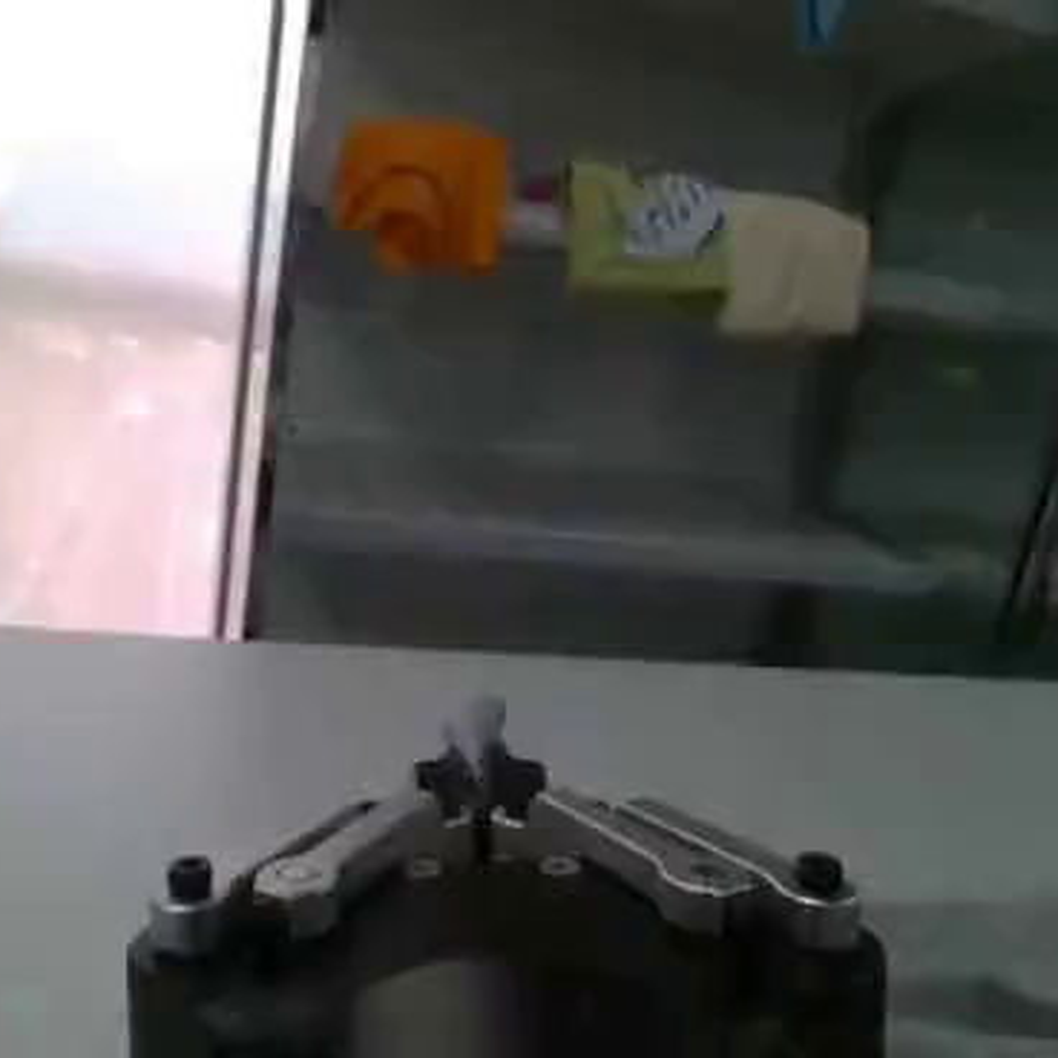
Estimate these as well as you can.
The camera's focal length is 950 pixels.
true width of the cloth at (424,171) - 182 millimetres.
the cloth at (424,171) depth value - 961 millimetres.
